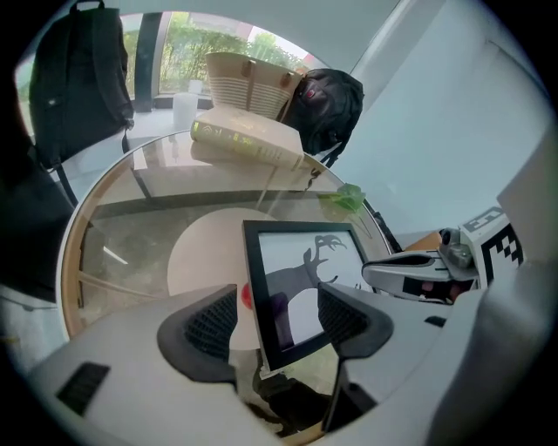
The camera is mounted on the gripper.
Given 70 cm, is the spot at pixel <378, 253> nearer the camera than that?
Yep.
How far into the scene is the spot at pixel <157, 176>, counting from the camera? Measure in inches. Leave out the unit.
7.7
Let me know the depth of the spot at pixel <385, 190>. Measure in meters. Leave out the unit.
1.284
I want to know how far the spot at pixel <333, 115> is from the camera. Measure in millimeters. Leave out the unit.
371
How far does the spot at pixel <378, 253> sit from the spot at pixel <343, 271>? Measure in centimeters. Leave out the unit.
19.1
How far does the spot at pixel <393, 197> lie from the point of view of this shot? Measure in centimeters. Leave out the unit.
123.0
